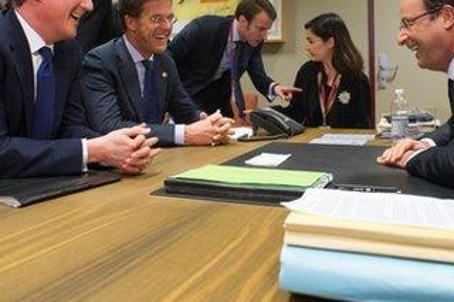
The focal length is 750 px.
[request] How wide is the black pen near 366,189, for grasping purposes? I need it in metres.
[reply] 0.01
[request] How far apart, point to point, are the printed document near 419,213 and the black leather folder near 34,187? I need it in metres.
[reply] 0.65
